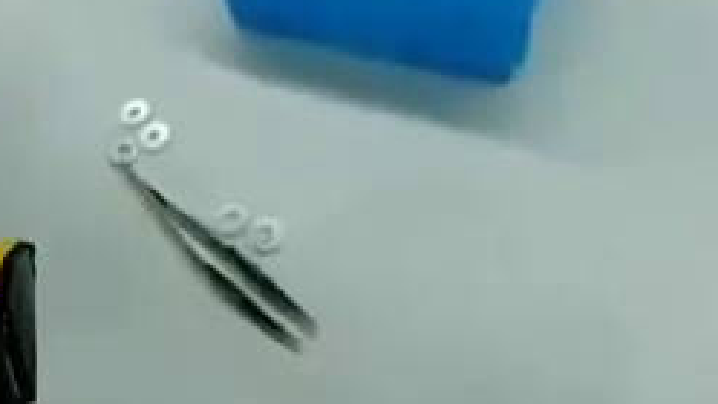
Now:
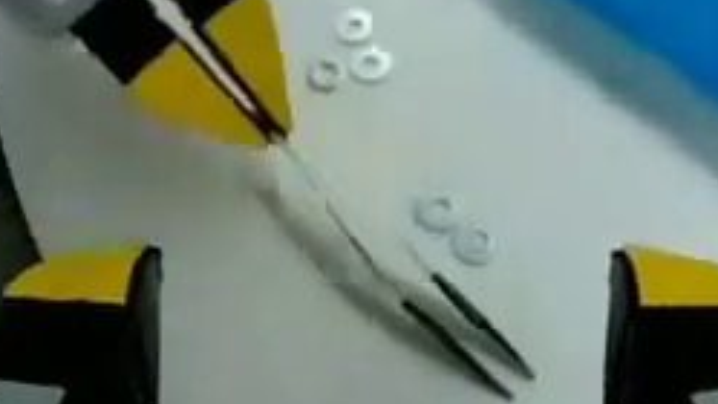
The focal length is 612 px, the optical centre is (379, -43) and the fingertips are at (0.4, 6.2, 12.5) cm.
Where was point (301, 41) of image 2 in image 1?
[96, 136]
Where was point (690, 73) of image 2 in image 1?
[405, 59]
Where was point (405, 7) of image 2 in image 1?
[170, 86]
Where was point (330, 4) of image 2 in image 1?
[111, 103]
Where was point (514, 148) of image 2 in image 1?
[277, 160]
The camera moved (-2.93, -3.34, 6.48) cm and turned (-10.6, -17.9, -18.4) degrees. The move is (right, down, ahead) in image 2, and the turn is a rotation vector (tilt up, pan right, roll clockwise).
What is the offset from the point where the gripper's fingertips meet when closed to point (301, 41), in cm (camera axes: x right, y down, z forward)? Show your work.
Same point in image 1: (96, 136)
Lens distortion: too large to triangulate
Depth ≈ 24.6 cm
Right of the camera = (x - centre x) * depth / focal length = (301 - 379) * 24.6 / 612 = -3.1 cm
Down from the camera = (y - centre y) * depth / focal length = (41 - (-43)) * 24.6 / 612 = 3.4 cm
From the fingertips = (right, down, depth) - fingertips = (-3.1, 3.4, 24.6) - (0.4, 6.2, 12.5) = (-3.5, -2.8, 12.1) cm
Would the fingertips close on that exact spot? no
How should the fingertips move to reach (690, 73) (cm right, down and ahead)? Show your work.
Same point in image 1: (405, 59)
Lens distortion: too large to triangulate
Depth ≈ 21.4 cm
Right of the camera ≈ 12.2 cm
Down from the camera ≈ 4.5 cm
From the fingertips = (right, down, depth) - fingertips = (12.2, 4.5, 21.4) - (0.4, 6.2, 12.5) = (11.8, -1.7, 8.9) cm
Would the fingertips close on that exact spot? no
